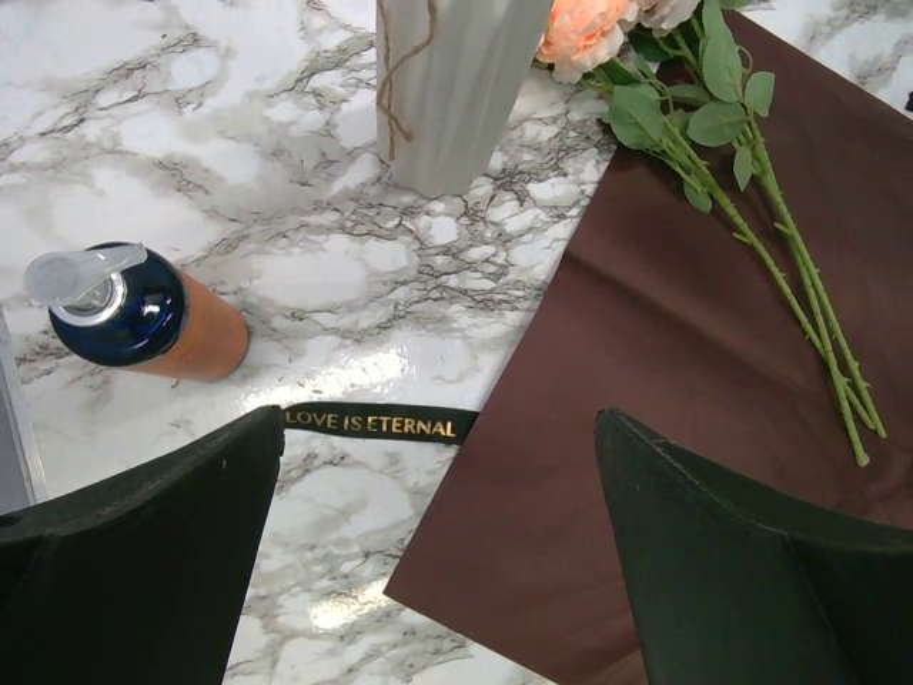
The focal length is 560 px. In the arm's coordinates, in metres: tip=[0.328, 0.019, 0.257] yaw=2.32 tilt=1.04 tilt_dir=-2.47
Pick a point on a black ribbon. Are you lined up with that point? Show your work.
Black ribbon: pixel (350, 420)
Spot straight below the gripper: (403, 431)
Gap right in the image ≈ -0.036 m
Gap up in the image ≈ 0.007 m
Image right, in the arm's axes = (cos(yaw), sin(yaw)) = (cos(2.32), sin(2.32)) = (-0.681, 0.732)
Image up, in the arm's axes = (-sin(yaw), cos(yaw)) = (-0.732, -0.681)
Move = gap right × image right + gap up × image up = -0.036 × (-0.681, 0.732) + 0.007 × (-0.732, -0.681) = (0.019, -0.031) m
Goal = tip + move = (0.328, 0.019) + (0.019, -0.031) = (0.347, -0.012) m
Distance to move = √(0.019² + (-0.031)²) = 0.036 m
Lined up (within 0.02 m)? 0.036 ≥ 0.02, so no
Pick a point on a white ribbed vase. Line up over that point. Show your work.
White ribbed vase: pixel (458, 89)
Spot straight below the gripper: (403, 431)
Gap right in the image ≈ 0.019 m
Gap up in the image ≈ 0.160 m
Image right, in the arm's axes = (cos(yaw), sin(yaw)) = (cos(2.32), sin(2.32)) = (-0.681, 0.732)
Image up, in the arm's axes = (-sin(yaw), cos(yaw)) = (-0.732, -0.681)
Move = gap right × image right + gap up × image up = 0.019 × (-0.681, 0.732) + 0.160 × (-0.732, -0.681) = (-0.130, -0.095) m
Goal = tip + move = (0.328, 0.019) + (-0.130, -0.095) = (0.198, -0.076) m
Distance to move = √((-0.130)² + (-0.095)²) = 0.161 m
Lined up to begin with (within 0.02 m)? 0.161 ≥ 0.02, so no
